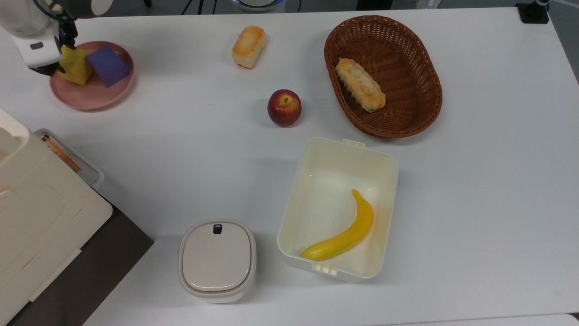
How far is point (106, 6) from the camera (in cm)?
71.7
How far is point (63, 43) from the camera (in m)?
0.834
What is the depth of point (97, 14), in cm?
71.5
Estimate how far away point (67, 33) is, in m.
0.913
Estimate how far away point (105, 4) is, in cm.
71.1
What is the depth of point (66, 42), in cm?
88.7
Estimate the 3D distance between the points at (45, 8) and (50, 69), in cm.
18.8
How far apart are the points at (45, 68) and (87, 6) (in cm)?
25.9
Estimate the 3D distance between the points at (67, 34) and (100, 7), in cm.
27.2
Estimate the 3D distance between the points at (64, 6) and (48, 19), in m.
0.079
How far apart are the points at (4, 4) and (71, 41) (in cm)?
28.3
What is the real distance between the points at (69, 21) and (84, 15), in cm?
20.8
